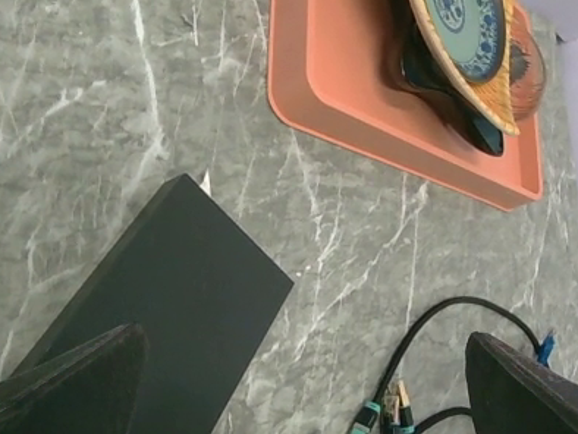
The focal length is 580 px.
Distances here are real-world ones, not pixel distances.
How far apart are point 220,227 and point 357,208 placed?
15.3cm

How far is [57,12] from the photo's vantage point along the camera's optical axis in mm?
331

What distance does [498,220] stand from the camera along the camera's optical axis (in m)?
0.607

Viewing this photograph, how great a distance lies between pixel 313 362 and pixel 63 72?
0.238m

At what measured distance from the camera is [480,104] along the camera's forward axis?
44.3cm

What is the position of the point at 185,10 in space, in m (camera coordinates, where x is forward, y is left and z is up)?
(0.388, 0.066, 0.132)

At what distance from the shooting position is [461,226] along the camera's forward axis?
556mm

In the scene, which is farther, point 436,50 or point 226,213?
point 436,50

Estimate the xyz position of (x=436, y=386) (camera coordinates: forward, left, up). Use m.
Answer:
(0.485, -0.129, -0.148)

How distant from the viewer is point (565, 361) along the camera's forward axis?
65.7cm

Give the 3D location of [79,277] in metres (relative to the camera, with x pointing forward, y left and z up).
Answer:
(0.307, 0.110, -0.033)

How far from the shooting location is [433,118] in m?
0.527

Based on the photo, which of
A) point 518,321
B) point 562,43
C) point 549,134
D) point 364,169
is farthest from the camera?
point 562,43

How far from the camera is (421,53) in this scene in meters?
0.453

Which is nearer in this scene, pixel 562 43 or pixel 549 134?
pixel 549 134

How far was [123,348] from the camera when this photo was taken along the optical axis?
13.6 centimetres

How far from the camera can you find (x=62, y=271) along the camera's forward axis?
30.1 centimetres

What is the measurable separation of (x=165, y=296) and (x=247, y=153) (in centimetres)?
13.0

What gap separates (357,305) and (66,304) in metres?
0.219

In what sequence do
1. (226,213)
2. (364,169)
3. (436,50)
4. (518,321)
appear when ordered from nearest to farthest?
1. (226,213)
2. (436,50)
3. (364,169)
4. (518,321)

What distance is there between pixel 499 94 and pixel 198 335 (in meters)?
0.344

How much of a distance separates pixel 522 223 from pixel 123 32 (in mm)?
480

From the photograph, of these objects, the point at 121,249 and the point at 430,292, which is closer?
the point at 121,249
